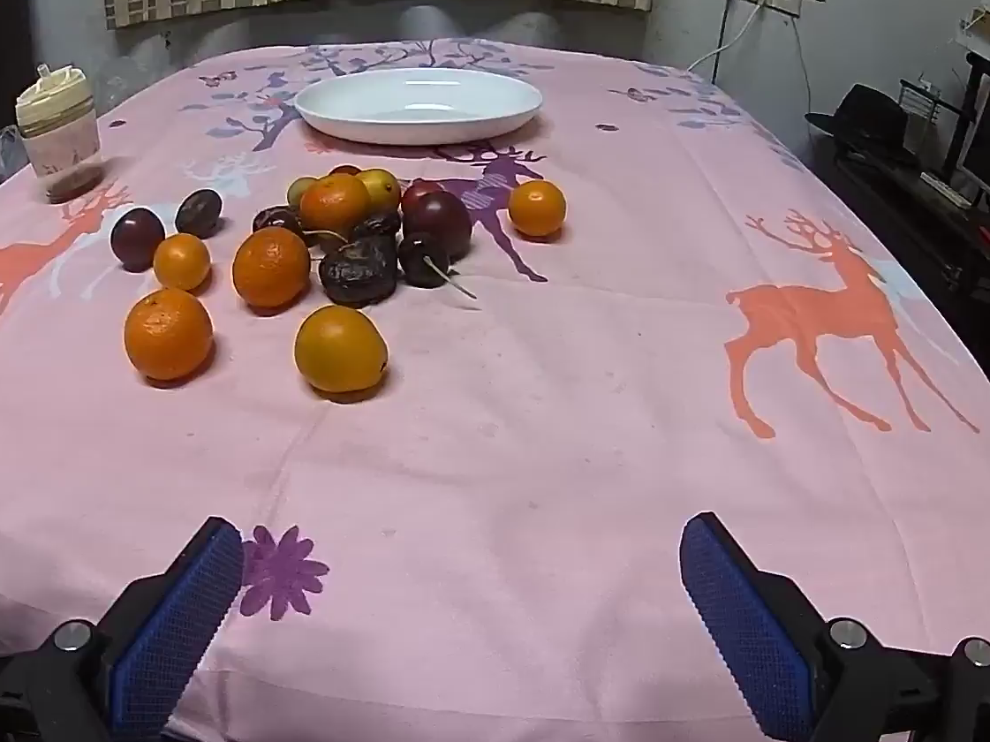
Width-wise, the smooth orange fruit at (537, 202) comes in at 37 millimetres.
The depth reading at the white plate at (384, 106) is 557 millimetres.
